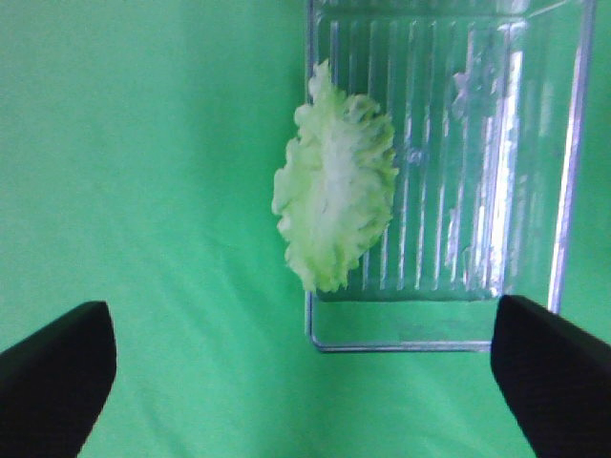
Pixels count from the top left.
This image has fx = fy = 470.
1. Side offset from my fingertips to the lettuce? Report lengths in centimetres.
right: 1.9 centimeters
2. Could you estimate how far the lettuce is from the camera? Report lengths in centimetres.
25.2 centimeters
